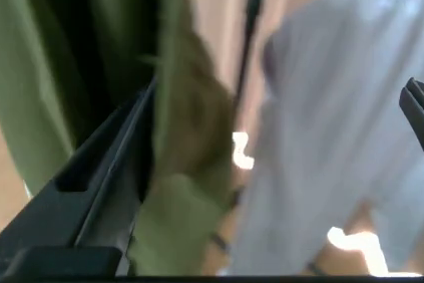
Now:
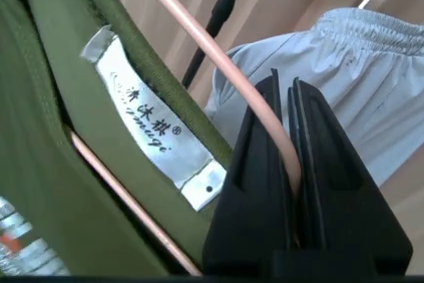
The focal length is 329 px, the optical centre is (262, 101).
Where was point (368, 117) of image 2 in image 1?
out of view
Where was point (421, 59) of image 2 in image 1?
out of view
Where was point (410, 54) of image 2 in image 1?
out of view
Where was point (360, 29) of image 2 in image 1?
out of view
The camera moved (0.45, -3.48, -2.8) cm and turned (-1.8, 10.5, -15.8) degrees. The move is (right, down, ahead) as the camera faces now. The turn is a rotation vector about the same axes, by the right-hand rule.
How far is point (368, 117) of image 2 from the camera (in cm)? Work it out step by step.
In image 1: out of view, so can't triangulate
Estimated depth ≈ 48.9 cm
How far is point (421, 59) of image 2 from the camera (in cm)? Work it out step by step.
In image 1: out of view, so can't triangulate
Estimated depth ≈ 42.4 cm
